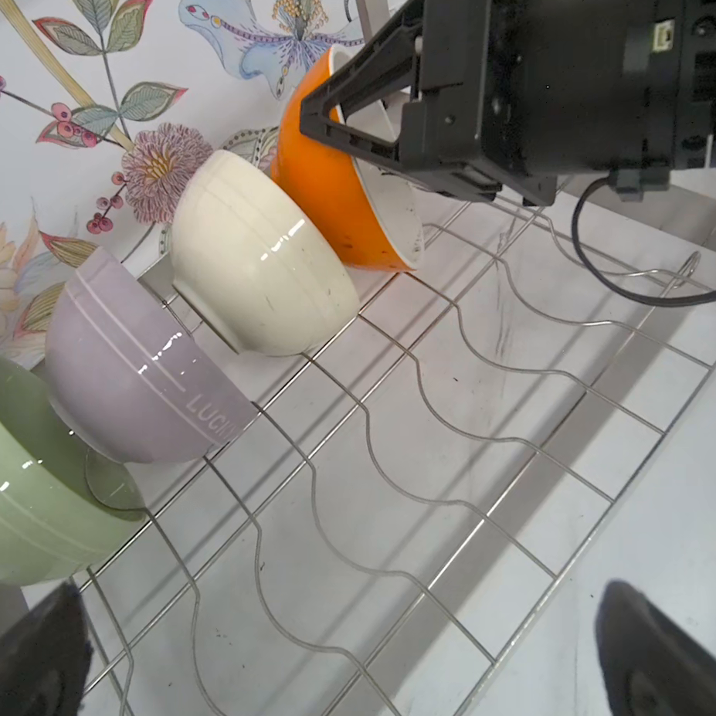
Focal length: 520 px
### If the gripper fingers can only open to 0.05 m, is the lavender bowl located at (147, 400) too wide to fit between them? Reply YES or NO.
YES

### The camera is staying still. Which way should the patterned bowl located at (3, 480) move so it's centred from side to side in the photo?
Right

### Compared to the orange bowl located at (358, 204), is the lavender bowl located at (147, 400) more to the left or to the right in this photo?
Left

### can you tell me if the lavender bowl located at (147, 400) is down or up from the orange bowl located at (358, 204) in the picture?
Down

### With respect to the patterned bowl located at (3, 480), does the orange bowl located at (358, 204) appear down or up in the frame?
Up

